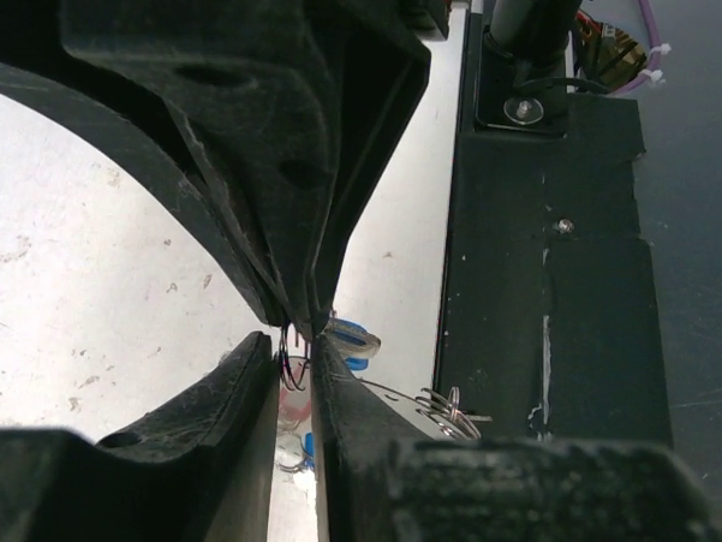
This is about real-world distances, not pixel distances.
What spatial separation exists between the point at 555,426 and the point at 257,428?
10.01 inches

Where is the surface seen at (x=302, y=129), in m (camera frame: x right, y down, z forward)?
(-0.008, -0.018, 0.065)

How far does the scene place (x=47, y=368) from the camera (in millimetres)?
312

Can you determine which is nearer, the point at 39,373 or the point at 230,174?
the point at 230,174

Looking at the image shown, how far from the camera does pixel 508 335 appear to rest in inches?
13.30

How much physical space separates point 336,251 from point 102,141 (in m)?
0.07

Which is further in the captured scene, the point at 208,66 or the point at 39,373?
the point at 39,373

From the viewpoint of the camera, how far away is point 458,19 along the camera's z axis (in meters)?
0.48

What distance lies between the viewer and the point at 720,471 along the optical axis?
30.6cm

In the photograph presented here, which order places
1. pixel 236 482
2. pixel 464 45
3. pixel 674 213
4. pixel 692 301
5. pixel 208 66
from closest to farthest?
pixel 208 66, pixel 236 482, pixel 692 301, pixel 674 213, pixel 464 45

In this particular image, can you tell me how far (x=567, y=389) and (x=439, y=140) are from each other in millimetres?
207

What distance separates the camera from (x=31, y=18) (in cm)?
5.2

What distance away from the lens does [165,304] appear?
0.34 metres

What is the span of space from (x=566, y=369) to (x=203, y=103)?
31.5 centimetres

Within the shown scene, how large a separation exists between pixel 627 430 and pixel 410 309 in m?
0.14

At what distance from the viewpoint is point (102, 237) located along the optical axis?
360 mm

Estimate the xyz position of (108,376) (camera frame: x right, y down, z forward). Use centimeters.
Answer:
(-15.9, 6.7, 31.1)

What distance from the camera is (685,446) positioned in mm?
311

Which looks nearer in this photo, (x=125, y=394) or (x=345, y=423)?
(x=345, y=423)

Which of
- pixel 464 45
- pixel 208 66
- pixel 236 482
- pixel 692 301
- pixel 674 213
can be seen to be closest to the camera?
pixel 208 66

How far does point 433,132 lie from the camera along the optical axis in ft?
1.38

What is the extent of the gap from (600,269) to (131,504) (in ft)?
1.21

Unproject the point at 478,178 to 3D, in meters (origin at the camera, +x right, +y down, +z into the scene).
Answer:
(0.086, -0.068, 0.398)
